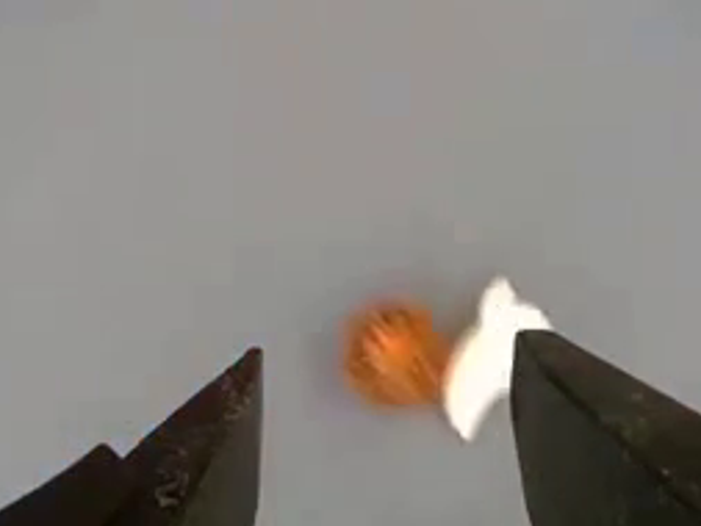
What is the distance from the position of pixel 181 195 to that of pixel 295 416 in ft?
0.185

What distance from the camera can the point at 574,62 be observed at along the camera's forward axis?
0.222 metres

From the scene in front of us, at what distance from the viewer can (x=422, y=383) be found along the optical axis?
200 millimetres

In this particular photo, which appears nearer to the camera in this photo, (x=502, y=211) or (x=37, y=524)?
(x=37, y=524)

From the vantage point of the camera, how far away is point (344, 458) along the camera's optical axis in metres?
0.205

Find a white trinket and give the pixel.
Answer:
[491,350]

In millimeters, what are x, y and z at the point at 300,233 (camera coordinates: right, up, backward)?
(-12, 7, -207)

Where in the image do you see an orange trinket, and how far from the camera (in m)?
(392, 355), 0.199 m

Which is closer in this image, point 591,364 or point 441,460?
point 591,364

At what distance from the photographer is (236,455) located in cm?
8.4

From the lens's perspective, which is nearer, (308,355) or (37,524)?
(37,524)

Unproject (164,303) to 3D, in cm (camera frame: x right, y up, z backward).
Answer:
(-4.2, -0.9, -20.1)

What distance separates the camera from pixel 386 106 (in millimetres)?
213

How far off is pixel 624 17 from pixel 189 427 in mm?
184

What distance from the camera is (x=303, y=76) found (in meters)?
0.211

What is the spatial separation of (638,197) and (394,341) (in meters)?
0.072

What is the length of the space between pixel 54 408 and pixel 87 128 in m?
0.063

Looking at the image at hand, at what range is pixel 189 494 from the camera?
0.222ft

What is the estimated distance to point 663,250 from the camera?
0.221 meters
